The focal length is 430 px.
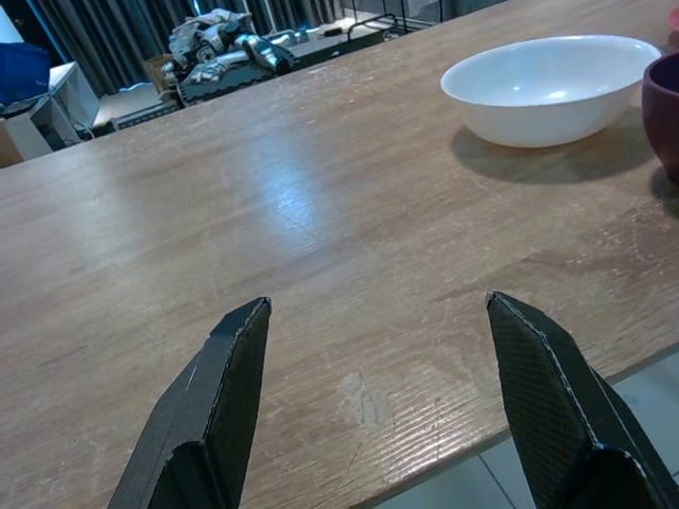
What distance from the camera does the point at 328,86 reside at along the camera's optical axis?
0.615 m

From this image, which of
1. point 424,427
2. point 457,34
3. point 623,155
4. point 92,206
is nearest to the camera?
point 424,427

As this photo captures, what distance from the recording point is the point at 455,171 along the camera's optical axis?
359 millimetres

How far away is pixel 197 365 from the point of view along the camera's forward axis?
8.0cm

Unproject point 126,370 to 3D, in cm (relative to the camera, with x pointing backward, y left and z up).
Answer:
(-26.2, 13.2, -7.3)

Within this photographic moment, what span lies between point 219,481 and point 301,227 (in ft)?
0.913

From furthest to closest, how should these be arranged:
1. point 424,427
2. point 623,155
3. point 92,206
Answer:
point 92,206
point 623,155
point 424,427

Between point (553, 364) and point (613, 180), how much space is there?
27.7cm

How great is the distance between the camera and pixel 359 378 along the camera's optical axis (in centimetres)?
22.2

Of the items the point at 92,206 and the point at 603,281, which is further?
the point at 92,206

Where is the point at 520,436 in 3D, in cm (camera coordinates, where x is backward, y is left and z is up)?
(-9.2, -3.8, -3.9)

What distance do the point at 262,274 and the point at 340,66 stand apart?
0.494m

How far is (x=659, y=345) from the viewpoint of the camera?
7.90 inches

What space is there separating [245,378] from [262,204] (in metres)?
0.313

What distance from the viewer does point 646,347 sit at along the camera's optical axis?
0.659 feet

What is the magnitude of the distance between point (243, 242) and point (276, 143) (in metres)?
0.187

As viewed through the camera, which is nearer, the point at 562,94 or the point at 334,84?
the point at 562,94

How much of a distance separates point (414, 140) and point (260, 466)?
0.321 m

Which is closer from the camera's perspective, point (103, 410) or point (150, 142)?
point (103, 410)

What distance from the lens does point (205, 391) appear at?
0.074m

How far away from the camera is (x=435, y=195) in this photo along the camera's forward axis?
1.102 ft

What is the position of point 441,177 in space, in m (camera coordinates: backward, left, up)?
(-0.354, -0.080, 0.060)

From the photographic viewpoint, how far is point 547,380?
77 millimetres
